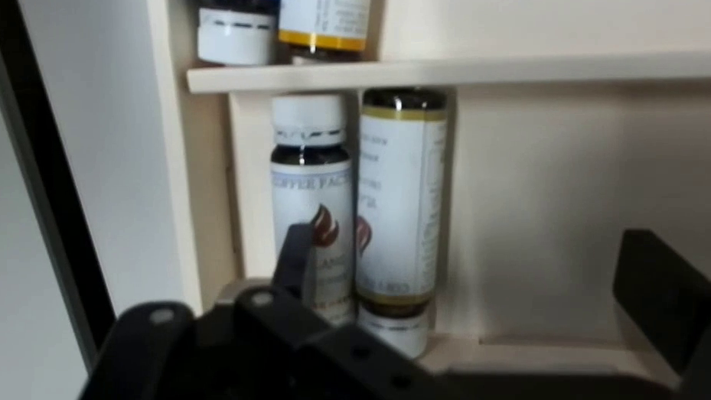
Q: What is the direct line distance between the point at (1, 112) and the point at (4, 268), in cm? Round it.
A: 6 cm
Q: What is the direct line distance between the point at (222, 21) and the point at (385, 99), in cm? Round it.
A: 5 cm
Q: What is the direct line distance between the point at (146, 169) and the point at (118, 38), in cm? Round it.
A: 4 cm
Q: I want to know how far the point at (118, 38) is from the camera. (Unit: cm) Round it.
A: 18 cm
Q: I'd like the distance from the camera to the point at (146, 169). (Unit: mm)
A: 189 mm
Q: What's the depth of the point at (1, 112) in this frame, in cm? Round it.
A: 19 cm
